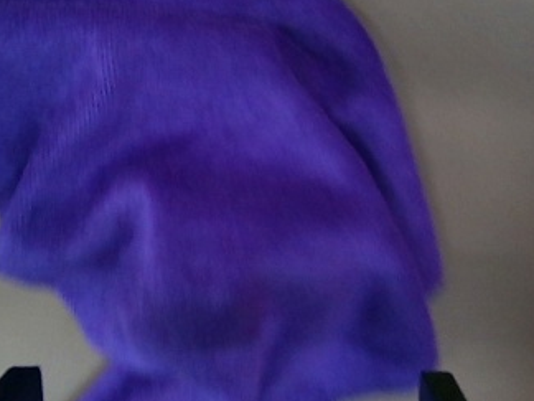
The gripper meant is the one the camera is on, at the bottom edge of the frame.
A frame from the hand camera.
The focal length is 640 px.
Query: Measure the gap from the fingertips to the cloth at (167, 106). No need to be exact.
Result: Approximately 8 cm.
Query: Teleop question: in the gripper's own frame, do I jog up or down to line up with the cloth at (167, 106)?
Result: Up.
